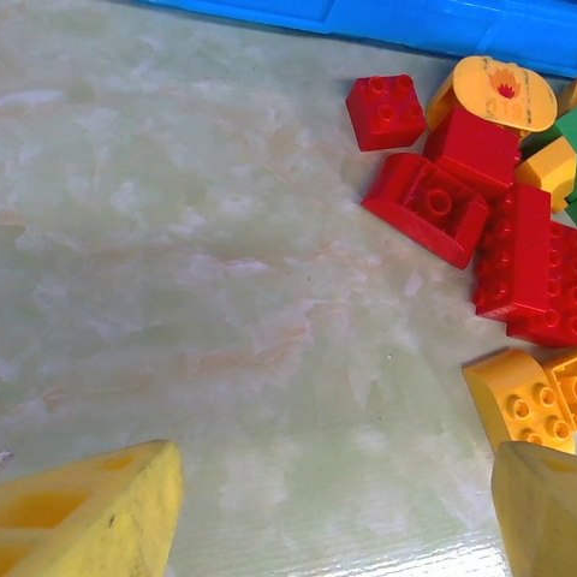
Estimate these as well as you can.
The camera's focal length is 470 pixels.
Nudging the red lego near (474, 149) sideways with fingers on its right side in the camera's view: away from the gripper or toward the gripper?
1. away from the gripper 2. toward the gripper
2

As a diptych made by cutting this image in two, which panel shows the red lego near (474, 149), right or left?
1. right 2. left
1

